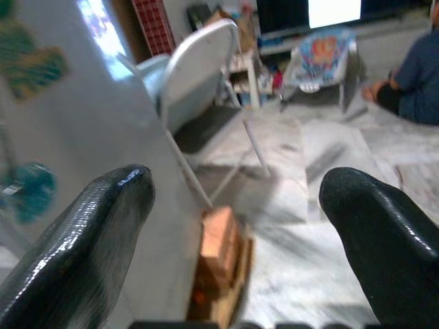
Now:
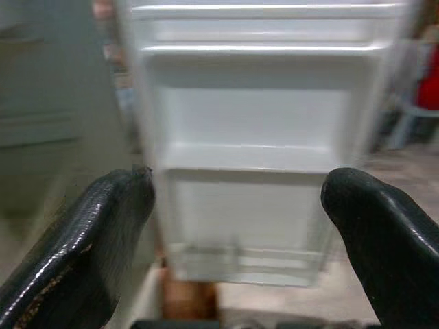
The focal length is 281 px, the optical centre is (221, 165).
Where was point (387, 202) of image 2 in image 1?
on the gripper
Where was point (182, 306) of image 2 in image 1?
[204, 263]
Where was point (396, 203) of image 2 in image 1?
on the gripper
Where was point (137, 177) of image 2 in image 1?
on the gripper
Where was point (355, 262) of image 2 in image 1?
on the gripper
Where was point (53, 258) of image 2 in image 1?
on the gripper
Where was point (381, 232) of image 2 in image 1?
on the gripper
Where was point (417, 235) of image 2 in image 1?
on the gripper
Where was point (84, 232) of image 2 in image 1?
on the gripper
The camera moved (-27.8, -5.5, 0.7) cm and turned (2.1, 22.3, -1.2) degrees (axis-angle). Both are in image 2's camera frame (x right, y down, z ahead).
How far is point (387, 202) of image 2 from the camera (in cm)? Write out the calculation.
In image 1: it moves with the camera, so can't triangulate
Depth: about 7.2 cm
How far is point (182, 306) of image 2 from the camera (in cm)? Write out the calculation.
In image 1: (204, 263)
Lens distortion: small
With the camera's turn undone = (204, 263) rotated by (-2.1, -22.3, 1.2) degrees = (82, 285)
Shift in x = 82 - 182 = -100 px
Pixels from centre = 82 - 221 = -139 px
Depth = (focal length * move right - pixels from centre * move ahead) / shift = (281 * (-27.8) - (-139) * 0.7) / (-100) = (-7811.8 - (-97.3)) / (-100) = -7714.5 / (-100) = 77.1 cm
